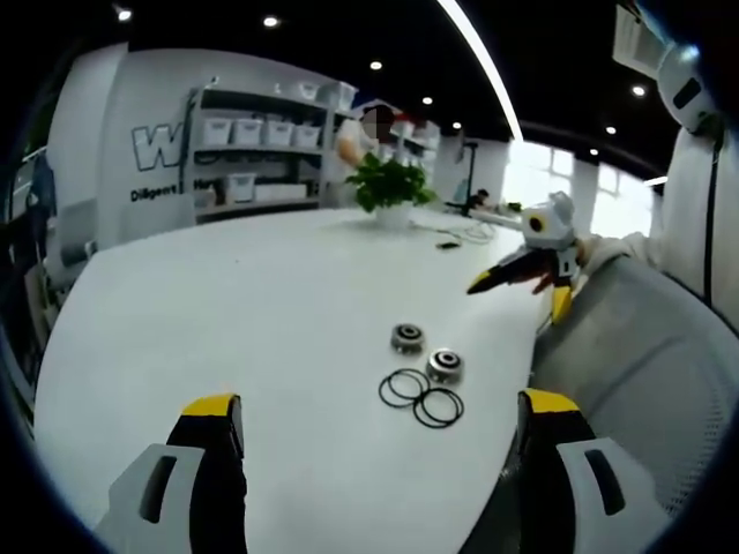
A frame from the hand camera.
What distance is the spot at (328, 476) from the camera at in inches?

5.4 inches

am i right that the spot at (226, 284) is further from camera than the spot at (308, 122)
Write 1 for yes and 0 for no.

0

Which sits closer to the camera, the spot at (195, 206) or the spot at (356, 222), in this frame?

the spot at (356, 222)

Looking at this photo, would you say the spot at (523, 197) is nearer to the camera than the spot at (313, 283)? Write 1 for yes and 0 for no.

0

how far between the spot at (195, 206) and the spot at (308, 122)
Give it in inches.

65.0 inches

